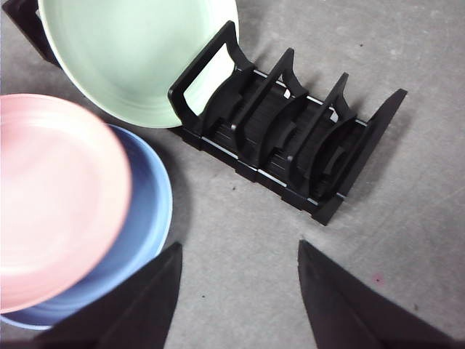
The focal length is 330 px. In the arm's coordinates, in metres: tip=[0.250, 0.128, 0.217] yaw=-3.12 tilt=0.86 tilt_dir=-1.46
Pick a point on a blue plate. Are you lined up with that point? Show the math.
Blue plate: at (139, 243)
Where the gripper would land if lowered vertically: (258, 306)
Gap right in the picture: about -0.112 m
Gap up in the picture: about 0.055 m
Picture right, in the arm's axes = (cos(yaw), sin(yaw)) = (cos(-3.12), sin(-3.12)) = (-1.000, -0.022)
Picture up, in the arm's axes = (-sin(yaw), cos(yaw)) = (0.022, -1.000)
Move = gap right * picture right + gap up * picture up = -0.112 * (-1.000, -0.022) + 0.055 * (0.022, -1.000) = (0.113, -0.053) m
New position = tip + move = (0.250, 0.128) + (0.113, -0.053) = (0.363, 0.075) m
Length of the move = sqrt(0.113^2 + (-0.053)^2) = 0.125 m
Lined up (within 0.02 m)? 0.125 >= 0.02, so no
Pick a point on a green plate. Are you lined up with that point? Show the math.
Green plate: at (123, 50)
Where the gripper would land if lowered vertically: (258, 306)
Gap right in the picture: about -0.120 m
Gap up in the picture: about 0.217 m
Picture right, in the arm's axes = (cos(yaw), sin(yaw)) = (cos(-3.12), sin(-3.12)) = (-1.000, -0.022)
Picture up, in the arm's axes = (-sin(yaw), cos(yaw)) = (0.022, -1.000)
Move = gap right * picture right + gap up * picture up = -0.120 * (-1.000, -0.022) + 0.217 * (0.022, -1.000) = (0.125, -0.214) m
New position = tip + move = (0.250, 0.128) + (0.125, -0.214) = (0.375, -0.086) m
Length of the move = sqrt(0.125^2 + (-0.214)^2) = 0.248 m
Lined up (within 0.02 m)? 0.248 >= 0.02, so no
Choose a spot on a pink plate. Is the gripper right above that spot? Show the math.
Pink plate: at (67, 170)
Where the gripper would land if lowered vertically: (258, 306)
Gap right in the picture: about -0.188 m
Gap up in the picture: about 0.123 m
Picture right, in the arm's axes = (cos(yaw), sin(yaw)) = (cos(-3.12), sin(-3.12)) = (-1.000, -0.022)
Picture up, in the arm's axes = (-sin(yaw), cos(yaw)) = (0.022, -1.000)
Move = gap right * picture right + gap up * picture up = -0.188 * (-1.000, -0.022) + 0.123 * (0.022, -1.000) = (0.191, -0.119) m
New position = tip + move = (0.250, 0.128) + (0.191, -0.119) = (0.441, 0.009) m
Length of the move = sqrt(0.191^2 + (-0.119)^2) = 0.225 m
Lined up (within 0.02 m)? 0.225 >= 0.02, so no
